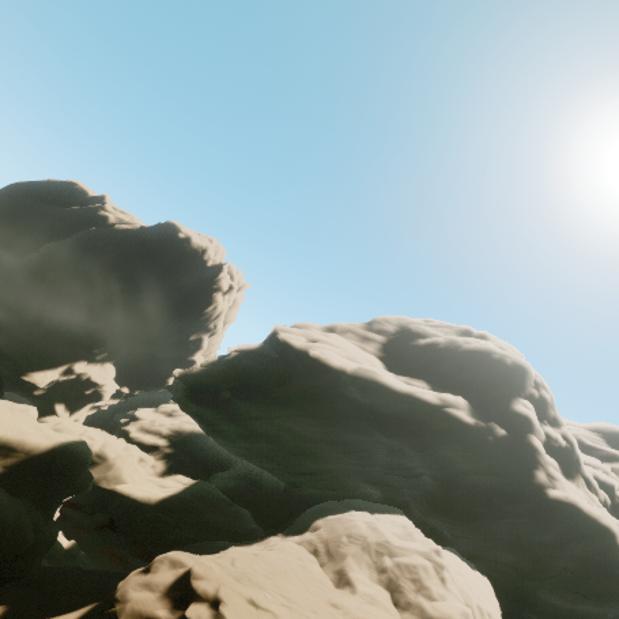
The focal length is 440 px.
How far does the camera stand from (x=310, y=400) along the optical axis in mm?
22262

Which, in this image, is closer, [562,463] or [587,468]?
[562,463]

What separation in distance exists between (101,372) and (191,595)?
43.7 m

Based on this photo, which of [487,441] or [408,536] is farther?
[487,441]

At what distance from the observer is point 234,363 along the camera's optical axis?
23.4 metres

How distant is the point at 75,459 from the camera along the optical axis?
75.9 ft

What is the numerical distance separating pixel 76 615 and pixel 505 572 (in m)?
29.4

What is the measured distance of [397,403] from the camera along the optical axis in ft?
74.9

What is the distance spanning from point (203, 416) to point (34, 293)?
110 ft

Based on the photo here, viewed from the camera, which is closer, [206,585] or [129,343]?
[206,585]

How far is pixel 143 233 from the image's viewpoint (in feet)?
170

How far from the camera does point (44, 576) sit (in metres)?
10.7

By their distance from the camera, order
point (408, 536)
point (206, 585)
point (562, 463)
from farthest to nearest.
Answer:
point (562, 463)
point (408, 536)
point (206, 585)

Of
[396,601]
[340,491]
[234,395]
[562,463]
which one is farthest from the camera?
[562,463]

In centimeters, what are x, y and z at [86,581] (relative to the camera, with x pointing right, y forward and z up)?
(-570, 1045, -697)

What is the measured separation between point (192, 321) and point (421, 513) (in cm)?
3926

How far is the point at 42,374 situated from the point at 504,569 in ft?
138

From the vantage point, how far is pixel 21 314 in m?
44.3

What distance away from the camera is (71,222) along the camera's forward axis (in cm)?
5744

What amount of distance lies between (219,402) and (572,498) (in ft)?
71.1

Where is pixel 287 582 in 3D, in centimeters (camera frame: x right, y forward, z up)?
(-53, 1007, -675)

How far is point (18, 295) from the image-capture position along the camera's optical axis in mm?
45728

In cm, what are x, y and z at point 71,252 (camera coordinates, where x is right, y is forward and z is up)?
(-2633, 4900, 605)
